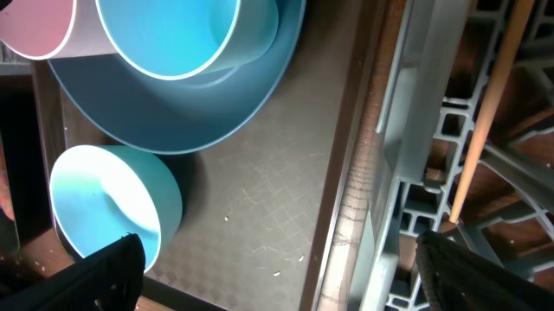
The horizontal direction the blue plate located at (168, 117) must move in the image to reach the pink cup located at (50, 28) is left.
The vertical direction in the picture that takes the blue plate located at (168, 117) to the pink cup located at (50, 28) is up.
